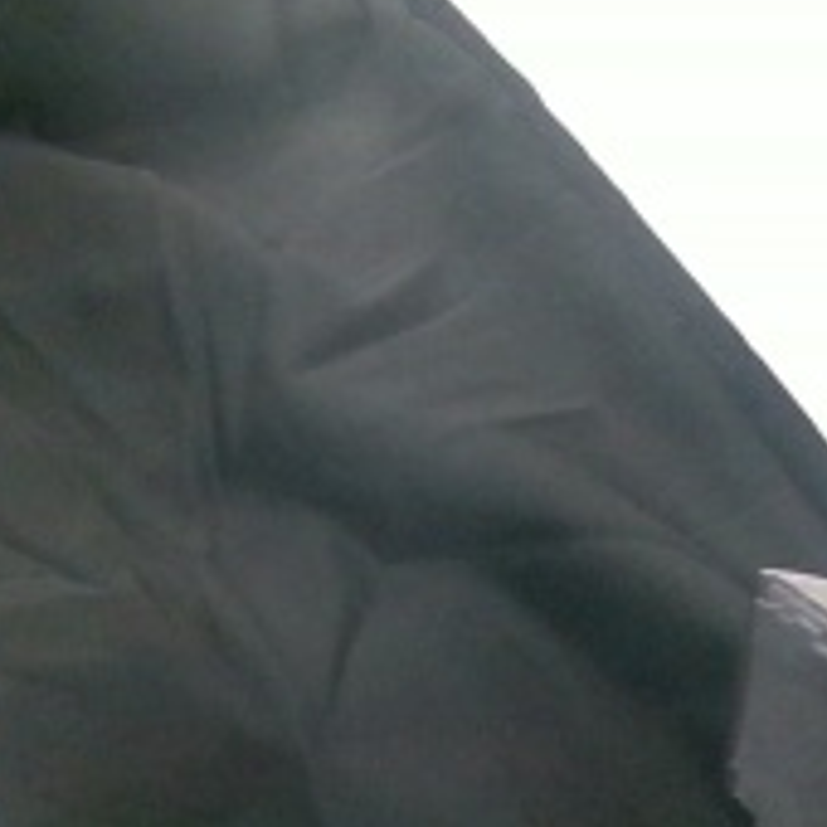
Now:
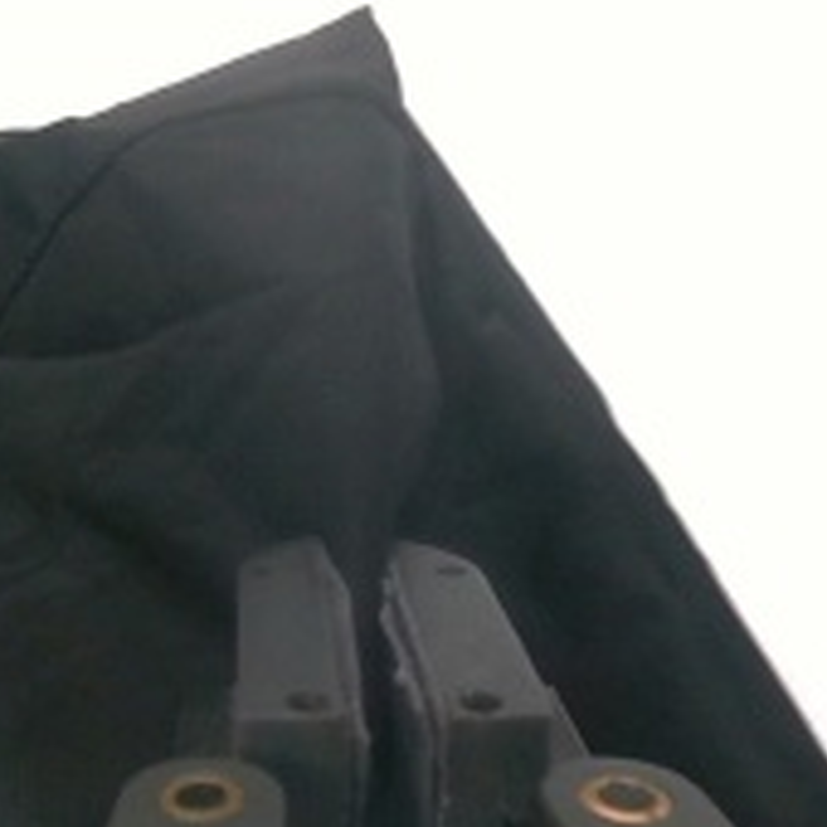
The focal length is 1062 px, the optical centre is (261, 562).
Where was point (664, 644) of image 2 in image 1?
[585, 248]
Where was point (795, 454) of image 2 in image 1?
[697, 125]
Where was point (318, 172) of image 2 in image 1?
out of view
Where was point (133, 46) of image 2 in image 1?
out of view
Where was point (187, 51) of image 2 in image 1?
out of view
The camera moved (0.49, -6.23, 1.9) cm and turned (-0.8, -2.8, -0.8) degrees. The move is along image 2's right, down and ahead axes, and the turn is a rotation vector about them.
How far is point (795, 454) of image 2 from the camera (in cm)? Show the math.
In image 1: (697, 125)
Lens distortion: small
With the camera's turn undone = (697, 125) rotated by (0.8, 2.8, 0.8) degrees = (768, 104)
Parallax in y = 104 - 454 = -350 px
Pixels from centre = 104 - 562 = -458 px
Depth = (focal length * move down - pixels from centre * move ahead) / parallax = (1062 * (-6.23) - (-458) * 1.9) / (-350) = (-6616.26 - (-870.2)) / (-350) = -5746.06 / (-350) = 16.4 cm
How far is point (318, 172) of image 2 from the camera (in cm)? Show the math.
In image 1: out of view, so can't triangulate
Depth by eye ~ 18.3 cm
